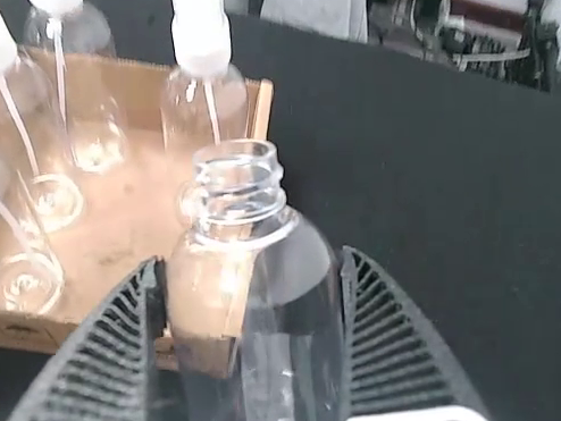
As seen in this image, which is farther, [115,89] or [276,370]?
[115,89]

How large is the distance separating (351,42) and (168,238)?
231mm

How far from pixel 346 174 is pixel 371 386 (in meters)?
0.25

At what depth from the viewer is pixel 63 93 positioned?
256 mm

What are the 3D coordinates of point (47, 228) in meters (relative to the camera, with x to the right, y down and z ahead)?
(-0.129, 0.010, 0.284)

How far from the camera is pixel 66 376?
0.09 metres

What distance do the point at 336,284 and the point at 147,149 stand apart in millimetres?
232

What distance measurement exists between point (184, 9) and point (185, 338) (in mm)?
121

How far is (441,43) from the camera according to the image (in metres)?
1.64

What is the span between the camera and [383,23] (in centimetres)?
167.0

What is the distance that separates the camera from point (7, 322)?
221 mm

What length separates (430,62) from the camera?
1.350ft

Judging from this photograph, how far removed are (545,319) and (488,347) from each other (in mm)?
41

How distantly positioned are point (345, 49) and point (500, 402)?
276 mm

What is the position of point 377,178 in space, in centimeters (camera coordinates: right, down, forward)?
(6.3, -2.1, 33.7)

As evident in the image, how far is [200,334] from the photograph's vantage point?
0.382 feet

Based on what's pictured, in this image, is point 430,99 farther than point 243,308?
Yes

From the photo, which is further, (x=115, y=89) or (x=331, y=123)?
(x=331, y=123)

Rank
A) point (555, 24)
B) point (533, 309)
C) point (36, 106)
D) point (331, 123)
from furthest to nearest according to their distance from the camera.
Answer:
point (555, 24) > point (331, 123) > point (533, 309) > point (36, 106)

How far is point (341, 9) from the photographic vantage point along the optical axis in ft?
1.84

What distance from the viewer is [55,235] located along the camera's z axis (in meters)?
0.28

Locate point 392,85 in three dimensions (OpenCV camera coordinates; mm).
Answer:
(85, -95, 391)

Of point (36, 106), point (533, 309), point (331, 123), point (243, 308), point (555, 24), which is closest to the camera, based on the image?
point (243, 308)
